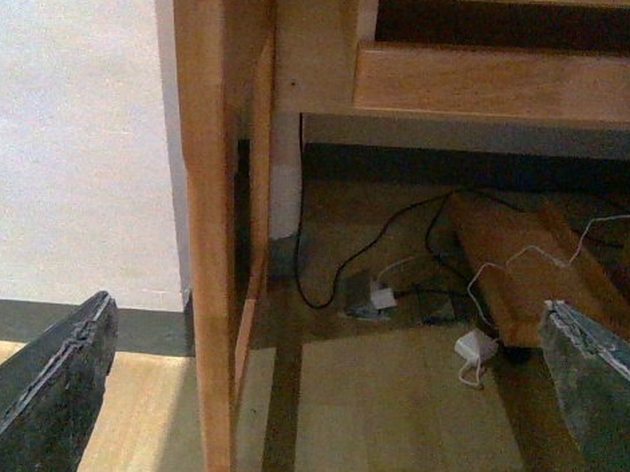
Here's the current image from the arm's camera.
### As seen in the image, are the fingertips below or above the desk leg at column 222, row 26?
below

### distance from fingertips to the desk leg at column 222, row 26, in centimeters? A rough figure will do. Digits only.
33

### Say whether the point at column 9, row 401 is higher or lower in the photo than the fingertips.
lower

